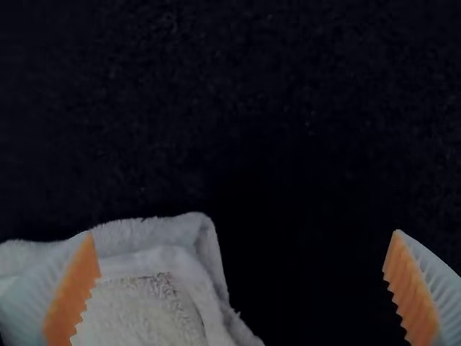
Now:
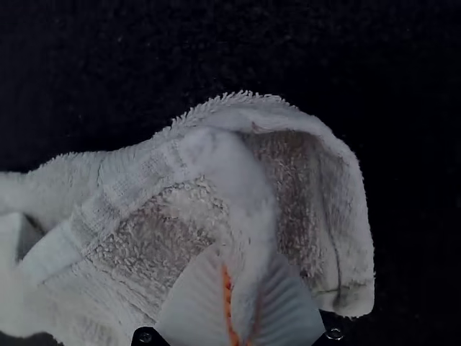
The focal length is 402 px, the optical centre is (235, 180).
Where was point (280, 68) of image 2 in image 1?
[153, 168]
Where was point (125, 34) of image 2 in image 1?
[51, 144]
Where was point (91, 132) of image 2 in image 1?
[29, 217]
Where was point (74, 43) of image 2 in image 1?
[15, 149]
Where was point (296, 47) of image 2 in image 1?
[162, 153]
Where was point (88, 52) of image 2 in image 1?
[25, 156]
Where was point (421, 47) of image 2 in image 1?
[248, 142]
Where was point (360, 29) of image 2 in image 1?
[204, 136]
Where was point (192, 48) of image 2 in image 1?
[96, 156]
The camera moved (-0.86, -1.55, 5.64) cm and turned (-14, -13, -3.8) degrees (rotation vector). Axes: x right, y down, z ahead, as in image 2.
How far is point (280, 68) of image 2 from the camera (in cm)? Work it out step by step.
Match in image 1: (153, 168)
Lens distortion: too large to triangulate
Depth by eye ≈ 11.2 cm
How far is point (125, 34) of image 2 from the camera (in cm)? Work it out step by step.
Match in image 1: (51, 144)
Lens distortion: too large to triangulate
Depth by eye ≈ 12.8 cm
